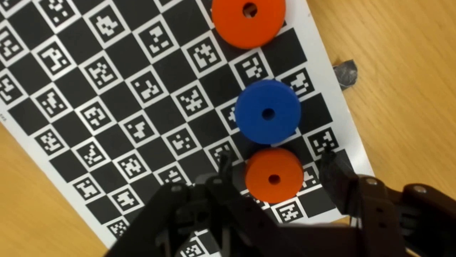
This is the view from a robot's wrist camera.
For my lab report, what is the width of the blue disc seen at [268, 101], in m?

Approximately 0.04 metres.

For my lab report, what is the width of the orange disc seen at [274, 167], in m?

Approximately 0.04 metres.

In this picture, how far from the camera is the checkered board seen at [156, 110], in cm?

Roughly 16 centimetres from the viewpoint.

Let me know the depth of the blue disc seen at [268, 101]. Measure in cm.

Its depth is about 15 centimetres.

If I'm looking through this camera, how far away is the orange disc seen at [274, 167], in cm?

Roughly 16 centimetres from the viewpoint.

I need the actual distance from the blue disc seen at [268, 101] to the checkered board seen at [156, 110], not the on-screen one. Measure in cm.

7 centimetres

